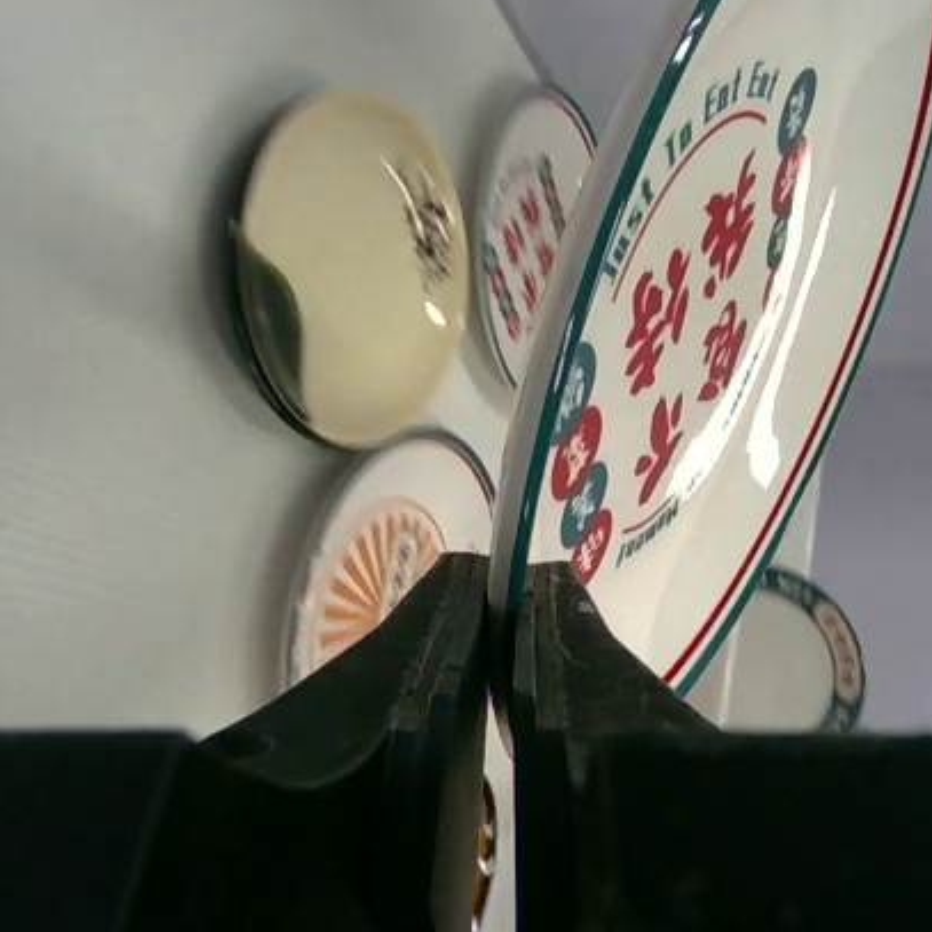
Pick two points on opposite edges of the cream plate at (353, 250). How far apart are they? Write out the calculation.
Real span ~ 14.8 cm
Edges: (353, 95), (353, 445)
Span in pixels = 445 - 95 = 350 px
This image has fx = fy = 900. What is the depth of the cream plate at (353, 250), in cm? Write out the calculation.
Depth = focal length * real span / span in pixels = 900 * 14.8 / 350 = 38.1 cm
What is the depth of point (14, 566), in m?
0.272
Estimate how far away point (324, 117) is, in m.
0.361
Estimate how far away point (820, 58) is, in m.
0.173
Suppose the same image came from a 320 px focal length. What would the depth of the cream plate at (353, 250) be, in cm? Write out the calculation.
Depth = focal length * real span / span in pixels = 320 * 14.8 / 350 = 13.5 cm
